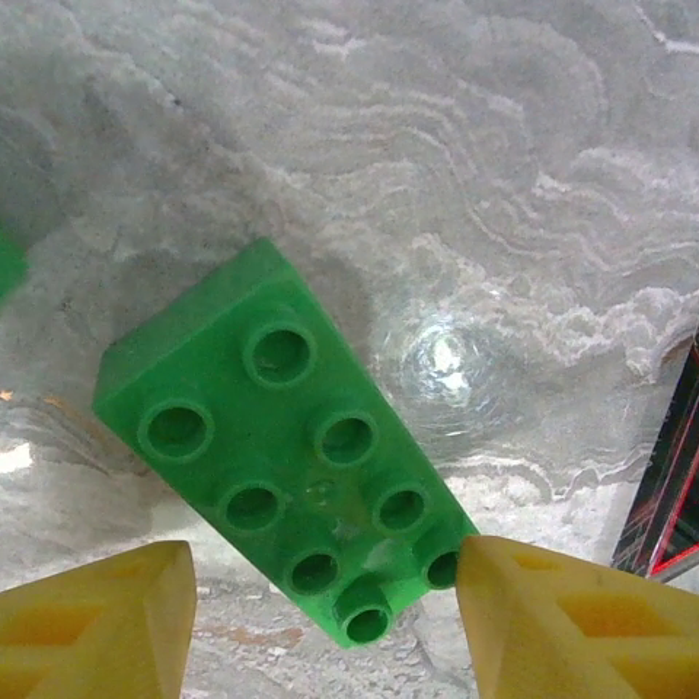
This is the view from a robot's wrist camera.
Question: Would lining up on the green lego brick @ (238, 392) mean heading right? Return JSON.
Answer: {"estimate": false}

